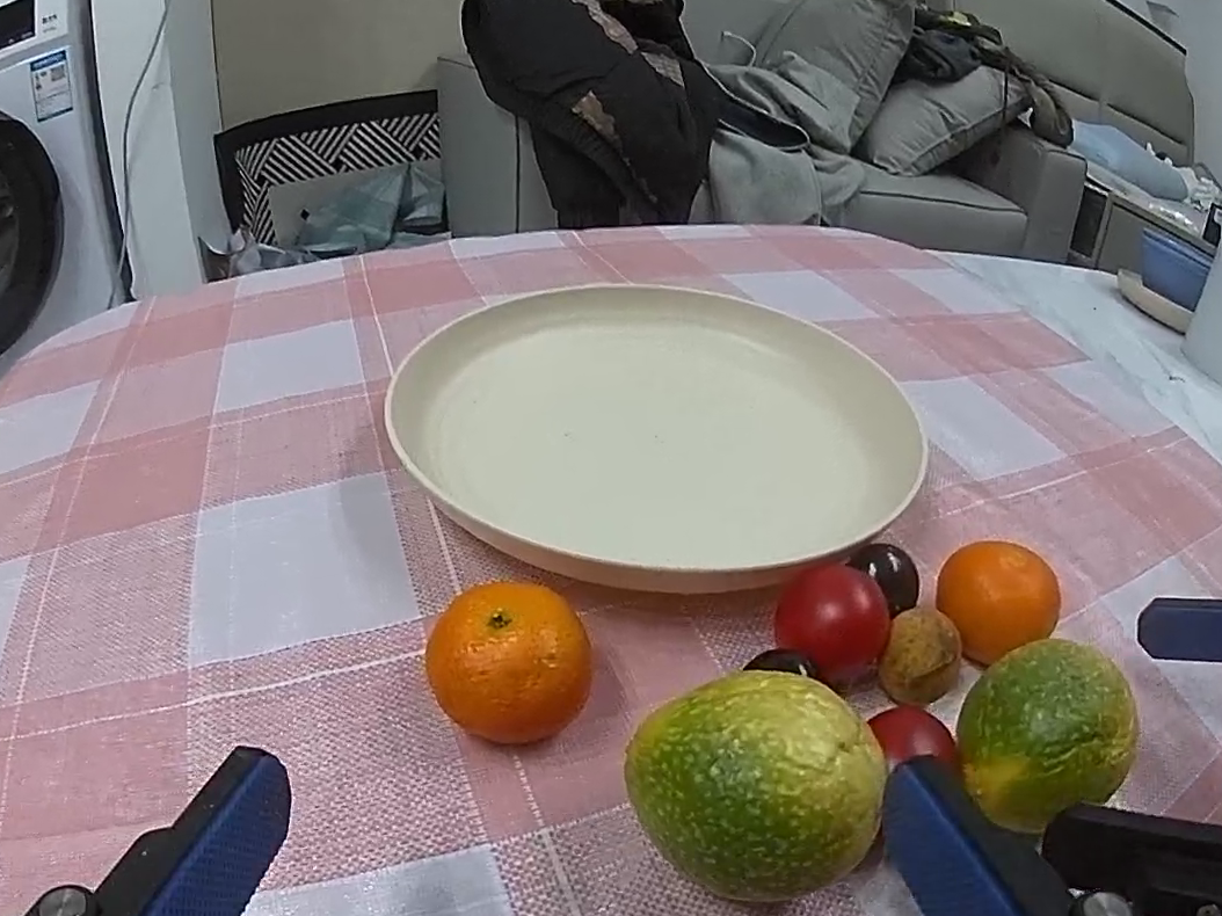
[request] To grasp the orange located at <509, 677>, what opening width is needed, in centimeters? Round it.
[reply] Roughly 4 centimeters.
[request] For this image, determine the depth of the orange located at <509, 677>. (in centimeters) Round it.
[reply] Roughly 15 centimeters.
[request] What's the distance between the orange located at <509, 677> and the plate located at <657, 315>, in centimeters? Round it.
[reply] Roughly 22 centimeters.
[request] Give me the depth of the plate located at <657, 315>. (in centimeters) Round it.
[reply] Roughly 32 centimeters.
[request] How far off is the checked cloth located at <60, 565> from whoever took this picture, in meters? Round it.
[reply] Roughly 0.21 meters.
